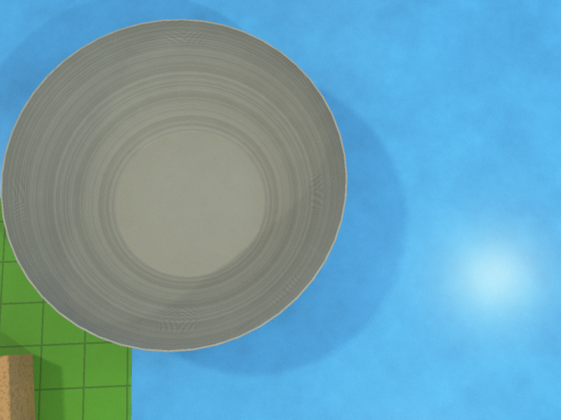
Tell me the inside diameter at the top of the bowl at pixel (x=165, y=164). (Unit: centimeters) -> approx. 24.5 cm
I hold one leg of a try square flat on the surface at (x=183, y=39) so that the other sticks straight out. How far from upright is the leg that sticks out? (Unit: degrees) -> approx. 71 deg
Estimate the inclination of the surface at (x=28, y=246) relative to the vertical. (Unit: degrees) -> approx. 19 deg
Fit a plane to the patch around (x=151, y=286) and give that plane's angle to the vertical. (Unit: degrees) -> approx. 47 deg
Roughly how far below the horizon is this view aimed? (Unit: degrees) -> approx. 77 deg
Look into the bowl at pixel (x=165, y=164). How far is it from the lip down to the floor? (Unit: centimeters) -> approx. 8.6 cm
